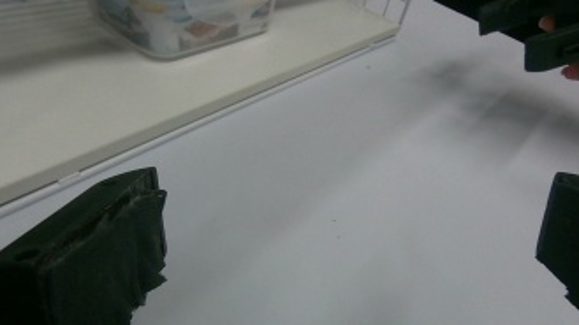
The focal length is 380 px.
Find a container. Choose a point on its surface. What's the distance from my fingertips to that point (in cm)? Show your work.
Where the fingertips would meet: pixel (347, 195), depth ~ 11.4 cm
Container: pixel (182, 0), depth ~ 22.4 cm
Ahead = object depth - fingertip depth = 22.4 - 11.4 = 11.0 cm
Right of the fingertips ~ -8.8 cm
Down from the fingertips ~ -10.8 cm
Total distance = sqrt(ahead**2 + right**2 + down**2) = sqrt(11.0**2 + (-8.8)**2 + (-10.8)**2) = 17.8 cm
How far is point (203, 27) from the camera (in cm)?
25.1
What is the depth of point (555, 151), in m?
0.314
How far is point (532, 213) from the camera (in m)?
0.248
